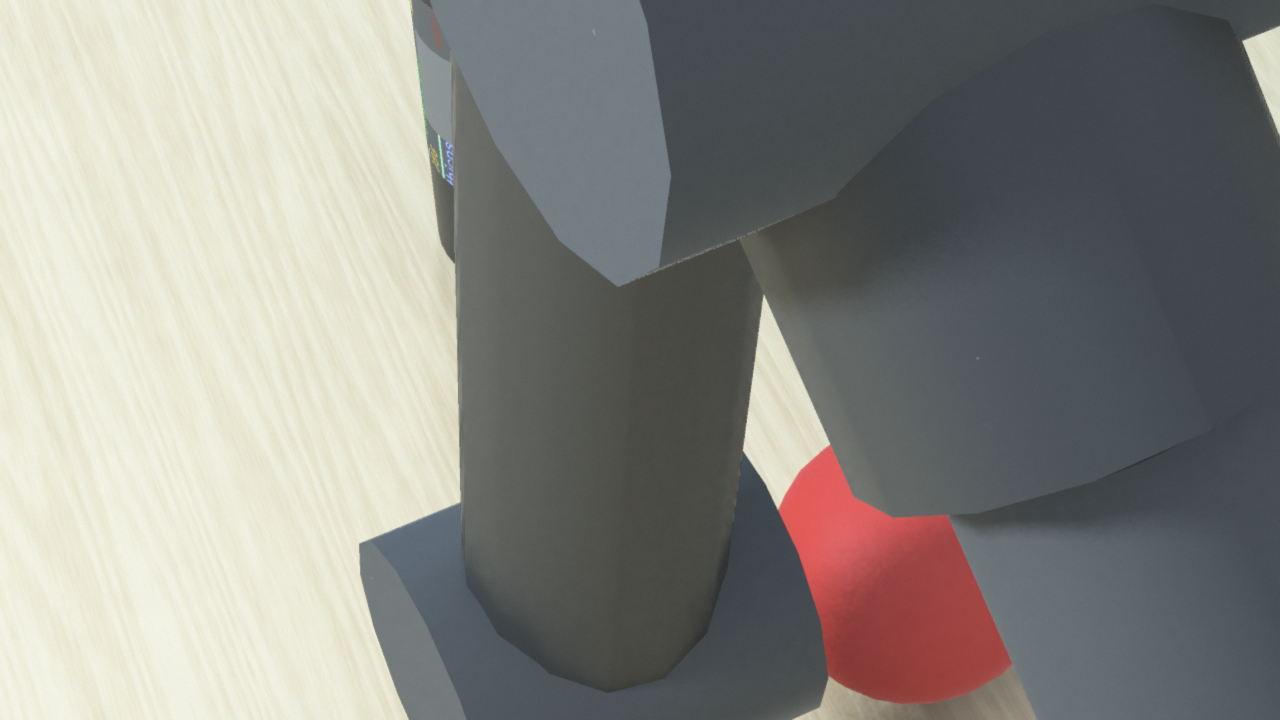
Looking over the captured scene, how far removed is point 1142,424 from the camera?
31.7 cm

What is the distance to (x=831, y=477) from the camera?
2.763 ft

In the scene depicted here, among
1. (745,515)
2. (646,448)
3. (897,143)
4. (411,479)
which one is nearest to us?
(897,143)

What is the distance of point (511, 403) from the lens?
1.909 ft

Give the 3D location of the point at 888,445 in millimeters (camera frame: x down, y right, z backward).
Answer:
(9, 27, -329)

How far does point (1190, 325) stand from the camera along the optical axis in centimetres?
31.6

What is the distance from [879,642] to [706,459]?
237 millimetres

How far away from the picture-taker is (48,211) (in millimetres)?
1010

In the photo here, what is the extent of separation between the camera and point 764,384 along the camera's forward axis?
95.3cm

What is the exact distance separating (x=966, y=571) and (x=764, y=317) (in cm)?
17.0

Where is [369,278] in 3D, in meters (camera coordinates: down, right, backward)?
(-0.026, -0.087, -0.987)

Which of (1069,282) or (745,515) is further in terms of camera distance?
(745,515)

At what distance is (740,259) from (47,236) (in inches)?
19.77

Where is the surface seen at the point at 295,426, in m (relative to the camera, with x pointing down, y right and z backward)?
(0.021, -0.107, -0.948)

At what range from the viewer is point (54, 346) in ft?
3.19

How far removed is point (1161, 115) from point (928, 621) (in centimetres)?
52.0

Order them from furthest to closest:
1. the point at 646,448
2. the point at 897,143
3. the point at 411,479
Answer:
the point at 411,479 > the point at 646,448 > the point at 897,143

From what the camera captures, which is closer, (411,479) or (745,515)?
(745,515)

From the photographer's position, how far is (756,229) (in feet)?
1.04

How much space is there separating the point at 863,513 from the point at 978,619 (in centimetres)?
4.2

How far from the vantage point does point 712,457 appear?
606mm

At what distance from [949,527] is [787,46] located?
1.775ft
